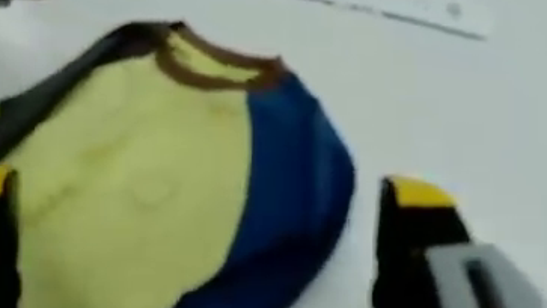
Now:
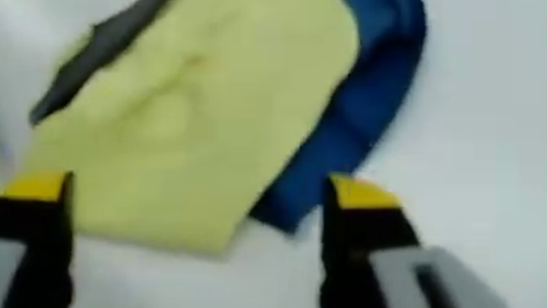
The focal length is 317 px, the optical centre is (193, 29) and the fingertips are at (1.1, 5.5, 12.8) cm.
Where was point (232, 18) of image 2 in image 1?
[131, 139]
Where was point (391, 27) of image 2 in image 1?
[298, 207]
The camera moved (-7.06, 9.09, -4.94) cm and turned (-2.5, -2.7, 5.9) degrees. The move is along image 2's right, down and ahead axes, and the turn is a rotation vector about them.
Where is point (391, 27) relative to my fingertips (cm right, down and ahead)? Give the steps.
Match in image 1: (298, 207)
Lens distortion: too large to triangulate
Depth by eye ≈ 18.6 cm
Right of the camera ≈ 13.5 cm
Down from the camera ≈ -0.1 cm
Offset = (right, down, depth) − fingertips = (13.5, -0.1, 18.6) − (1.1, 5.5, 12.8) = (12.4, -5.6, 5.8) cm
Between the fingers? no
